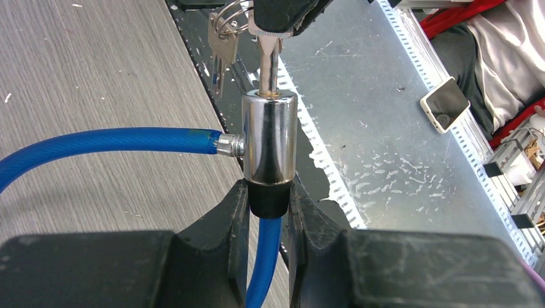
How much distance separates the camera from the point at (x=442, y=24) (inches)?
Answer:
30.0
What's the depth to the point at (x=71, y=101) (inches)?
Answer:
10.2
Please tell me whether the point at (x=353, y=181) or the thin key at (x=270, y=61) is farther from the camera.
Answer:
point at (x=353, y=181)
Give me the range from the camera to the point at (x=449, y=186). [inches]
Answer:
19.5
How far away does the point at (x=3, y=174) sit from the point where this was shot (inches)?
Answer:
5.9
What's the depth of the point at (x=101, y=80) in this frame (inches)?
Answer:
11.0
